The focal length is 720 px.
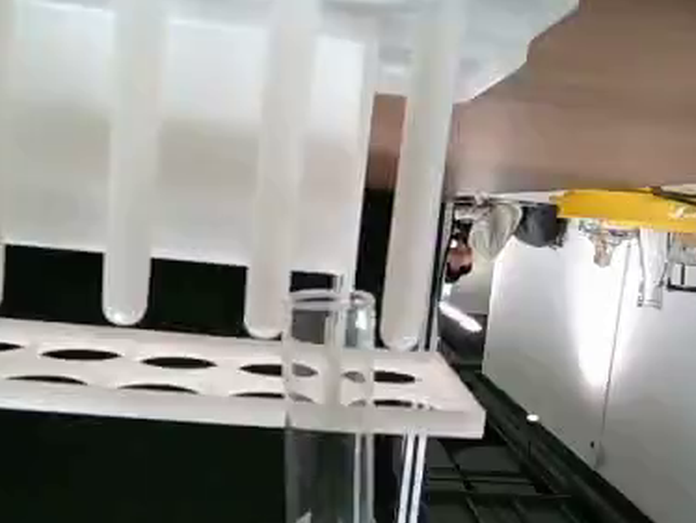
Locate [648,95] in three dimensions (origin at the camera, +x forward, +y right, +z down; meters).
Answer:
(0.241, 0.099, -0.054)

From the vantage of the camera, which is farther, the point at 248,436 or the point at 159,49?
the point at 248,436

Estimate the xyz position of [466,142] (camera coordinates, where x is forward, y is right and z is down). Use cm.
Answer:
(43.2, 7.0, -6.9)

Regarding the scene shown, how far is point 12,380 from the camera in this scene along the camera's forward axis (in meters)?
0.159

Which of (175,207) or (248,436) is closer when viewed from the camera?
(175,207)

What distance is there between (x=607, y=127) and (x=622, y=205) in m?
0.473

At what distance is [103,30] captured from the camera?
0.172 meters

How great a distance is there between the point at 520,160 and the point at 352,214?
36.3 cm

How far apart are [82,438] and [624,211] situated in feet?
3.560

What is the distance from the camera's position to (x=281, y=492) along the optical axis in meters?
1.420

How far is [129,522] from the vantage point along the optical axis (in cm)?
139.7

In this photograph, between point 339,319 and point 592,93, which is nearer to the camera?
point 339,319

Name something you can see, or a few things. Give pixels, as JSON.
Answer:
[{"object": "glass tube", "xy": [328, 492]}]

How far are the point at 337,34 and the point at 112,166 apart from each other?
0.055m

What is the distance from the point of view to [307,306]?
13.6 cm

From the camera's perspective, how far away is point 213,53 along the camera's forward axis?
0.173 meters

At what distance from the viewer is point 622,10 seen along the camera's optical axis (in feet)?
0.509

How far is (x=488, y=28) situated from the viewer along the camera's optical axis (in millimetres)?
148
